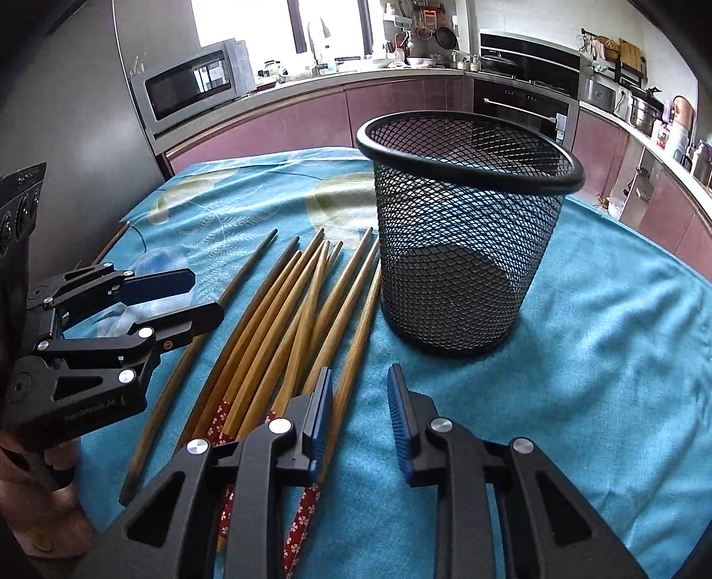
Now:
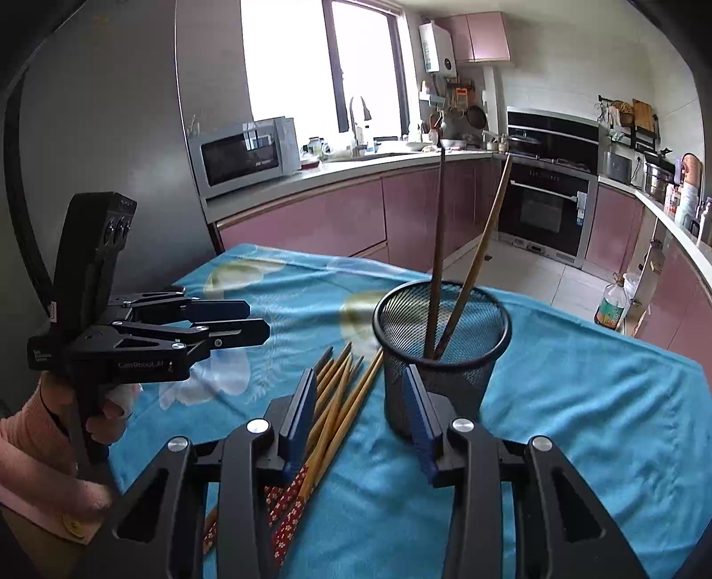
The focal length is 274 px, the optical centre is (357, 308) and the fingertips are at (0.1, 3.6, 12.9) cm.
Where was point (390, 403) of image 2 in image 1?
[394, 306]
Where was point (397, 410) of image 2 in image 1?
[403, 316]
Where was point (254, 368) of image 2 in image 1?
[198, 283]
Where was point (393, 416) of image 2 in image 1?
[398, 321]
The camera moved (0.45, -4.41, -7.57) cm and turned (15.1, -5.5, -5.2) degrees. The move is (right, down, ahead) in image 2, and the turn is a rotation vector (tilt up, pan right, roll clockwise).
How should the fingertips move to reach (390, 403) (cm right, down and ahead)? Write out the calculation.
Match in image 1: (394, 306)
Lens distortion: too large to triangulate
Estimated depth ≈ 20.1 cm
Right of the camera ≈ 2.5 cm
Down from the camera ≈ 7.3 cm
Offset = (right, down, depth) - fingertips = (2.5, 7.3, 20.1) - (0.1, 3.6, 12.9) = (2.4, 3.7, 7.2) cm
Between the fingers? no
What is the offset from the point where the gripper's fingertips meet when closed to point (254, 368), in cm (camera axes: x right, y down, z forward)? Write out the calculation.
Match in image 1: (198, 283)
Lens distortion: too large to triangulate
Estimated depth ≈ 28.2 cm
Right of the camera ≈ -11.4 cm
Down from the camera ≈ 6.6 cm
Offset = (right, down, depth) - fingertips = (-11.4, 6.6, 28.2) - (0.1, 3.6, 12.9) = (-11.5, 3.0, 15.3) cm
Between the fingers? no
